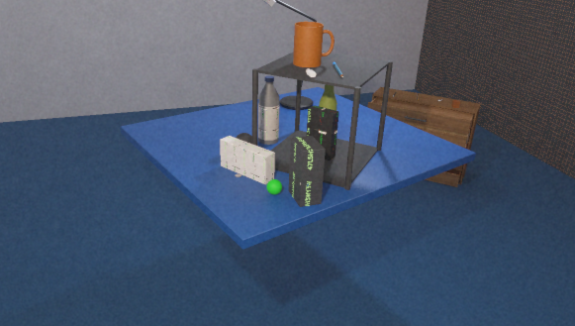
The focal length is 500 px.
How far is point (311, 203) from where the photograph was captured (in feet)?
4.334

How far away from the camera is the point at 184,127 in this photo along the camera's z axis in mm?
1781

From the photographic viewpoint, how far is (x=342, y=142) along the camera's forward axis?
66.63 inches

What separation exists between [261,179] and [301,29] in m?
0.439

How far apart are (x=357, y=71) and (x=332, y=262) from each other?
55.57 inches

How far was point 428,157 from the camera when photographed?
162.6cm

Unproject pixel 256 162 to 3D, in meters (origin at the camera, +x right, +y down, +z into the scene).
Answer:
(-0.087, -0.003, 1.409)

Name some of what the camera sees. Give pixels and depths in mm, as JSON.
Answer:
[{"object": "box", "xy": [324, 128], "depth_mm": 1524}, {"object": "bottle", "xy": [268, 113], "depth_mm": 1623}]

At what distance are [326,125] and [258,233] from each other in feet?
1.528

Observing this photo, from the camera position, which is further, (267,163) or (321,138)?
(321,138)

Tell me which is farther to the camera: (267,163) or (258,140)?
(258,140)

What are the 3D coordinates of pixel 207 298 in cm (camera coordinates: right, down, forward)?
(-37.5, 63.4, 230.9)

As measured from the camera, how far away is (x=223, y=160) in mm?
1498

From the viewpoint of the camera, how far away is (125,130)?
5.700 feet

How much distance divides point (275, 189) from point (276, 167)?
0.166m

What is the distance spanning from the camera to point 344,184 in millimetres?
1409

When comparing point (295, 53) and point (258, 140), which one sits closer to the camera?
point (295, 53)

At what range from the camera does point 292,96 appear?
81.63 inches
